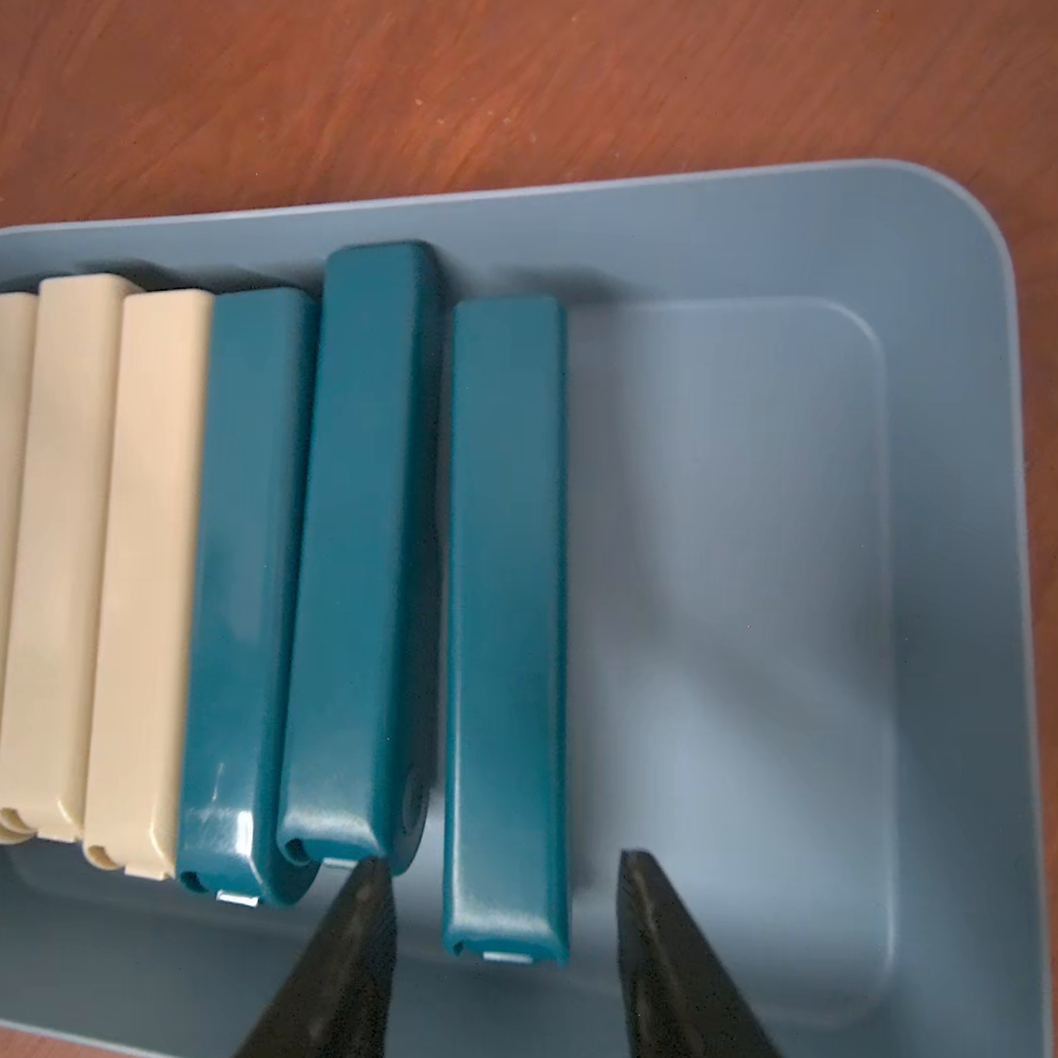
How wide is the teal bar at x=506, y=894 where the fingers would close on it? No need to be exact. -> around 3 centimetres
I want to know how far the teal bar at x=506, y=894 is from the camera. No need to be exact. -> around 14 centimetres
